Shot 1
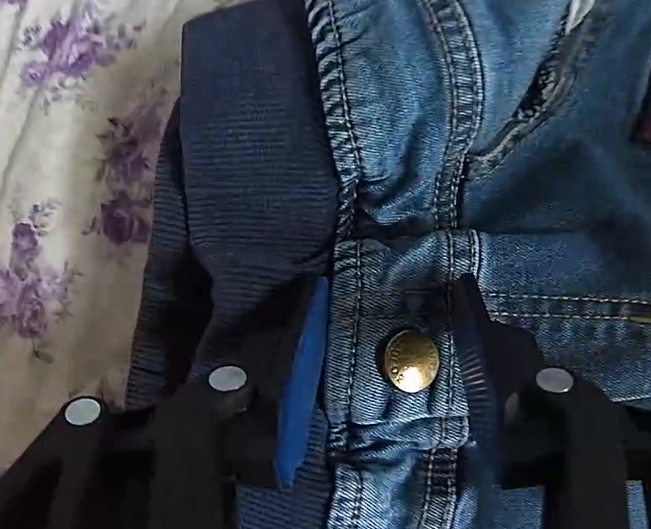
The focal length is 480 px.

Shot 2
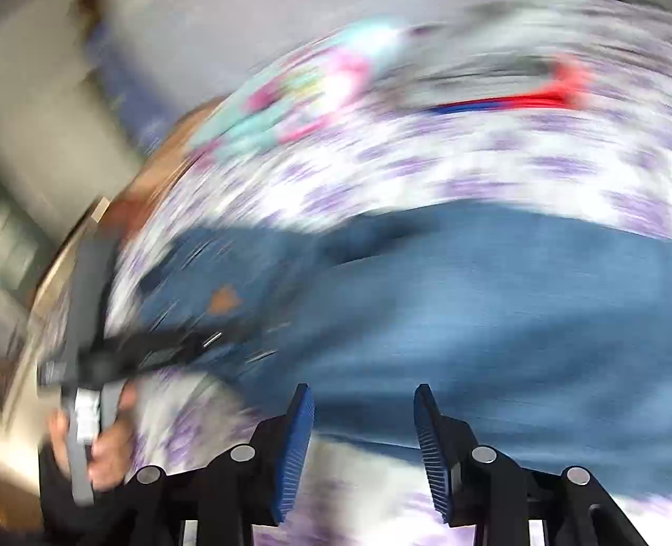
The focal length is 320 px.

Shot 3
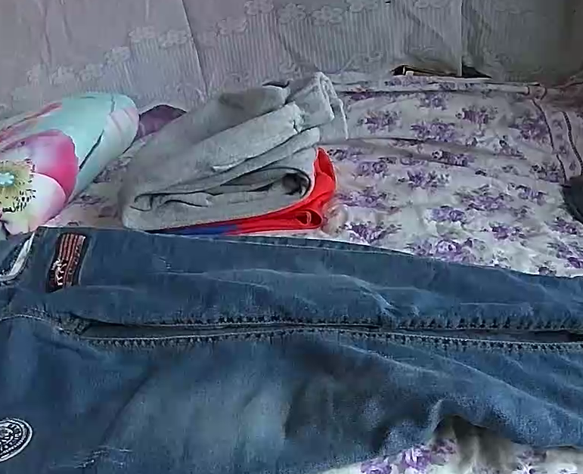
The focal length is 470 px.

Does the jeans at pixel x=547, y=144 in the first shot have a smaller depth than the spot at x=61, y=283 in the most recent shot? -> Yes.
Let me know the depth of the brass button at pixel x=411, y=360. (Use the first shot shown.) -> Approximately 10.7 cm.
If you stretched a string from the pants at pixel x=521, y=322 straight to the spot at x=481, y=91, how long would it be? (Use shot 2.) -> Approximately 33.6 cm.
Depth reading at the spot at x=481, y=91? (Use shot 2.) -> Approximately 34.2 cm.
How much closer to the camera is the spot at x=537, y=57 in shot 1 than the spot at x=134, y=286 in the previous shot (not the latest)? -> 38.2 cm.
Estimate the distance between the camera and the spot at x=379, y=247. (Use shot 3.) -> Approximately 43.4 cm.
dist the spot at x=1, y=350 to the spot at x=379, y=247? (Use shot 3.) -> Approximately 34.5 cm.
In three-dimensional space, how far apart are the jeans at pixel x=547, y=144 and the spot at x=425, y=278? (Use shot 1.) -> Approximately 5.2 cm.
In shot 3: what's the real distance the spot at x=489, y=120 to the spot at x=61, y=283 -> Approximately 63.1 cm.
